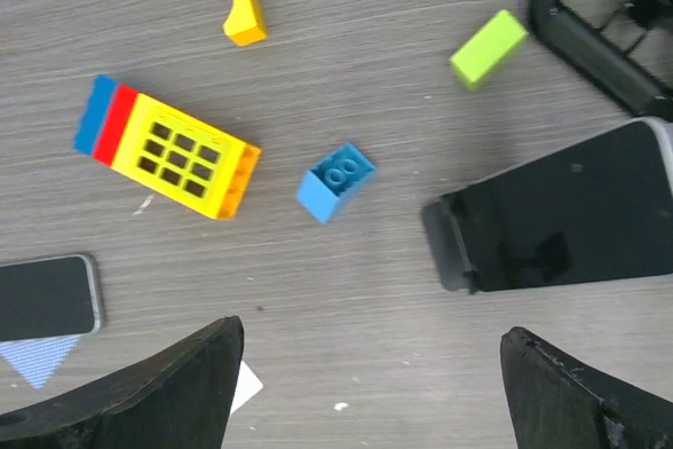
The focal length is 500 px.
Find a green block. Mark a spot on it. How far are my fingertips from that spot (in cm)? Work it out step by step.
Where the fingertips would meet: at (368, 332), depth ≈ 14.9 cm
Green block: at (488, 47), depth ≈ 34.8 cm
Forward = object depth - fingertip depth = 34.8 - 14.9 = 19.9 cm
Right of the fingertips ≈ 8.1 cm
Down from the fingertips ≈ -17.8 cm
Distance = √(forward² + right² + down²) = √(19.9² + 8.1² + (-17.8)²) = 27.9 cm
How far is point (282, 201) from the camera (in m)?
0.41
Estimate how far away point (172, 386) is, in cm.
10.2
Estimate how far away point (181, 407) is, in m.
0.11
